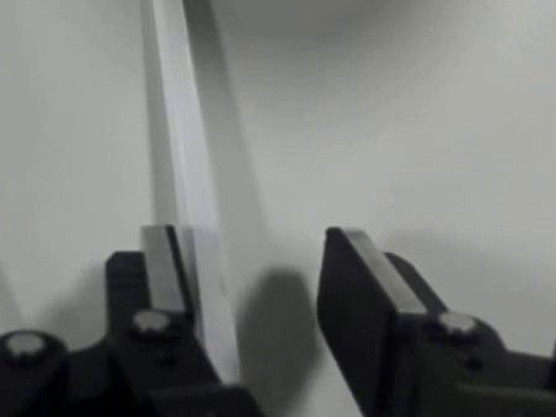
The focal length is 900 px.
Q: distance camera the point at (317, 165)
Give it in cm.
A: 19.9 centimetres.
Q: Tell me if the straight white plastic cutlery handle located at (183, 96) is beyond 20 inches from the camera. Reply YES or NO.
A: NO.
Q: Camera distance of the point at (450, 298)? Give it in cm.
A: 20.6 centimetres.
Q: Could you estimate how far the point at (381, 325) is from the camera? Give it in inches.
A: 5.8 inches.
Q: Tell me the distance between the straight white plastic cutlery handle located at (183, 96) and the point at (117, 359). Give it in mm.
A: 80 millimetres.
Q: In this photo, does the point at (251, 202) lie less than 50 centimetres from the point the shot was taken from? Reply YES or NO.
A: YES.
